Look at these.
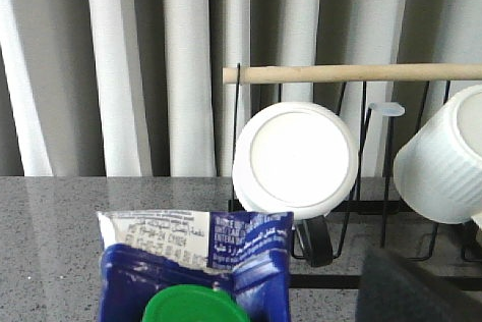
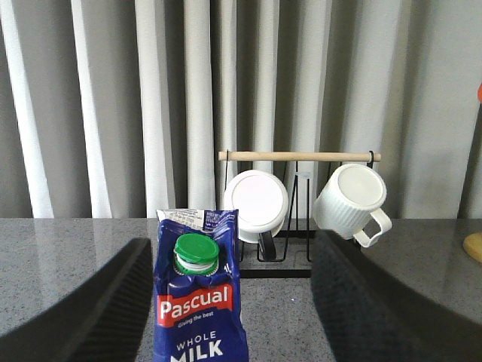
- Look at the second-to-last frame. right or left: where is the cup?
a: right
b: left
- a
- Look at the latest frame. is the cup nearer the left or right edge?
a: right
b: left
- a
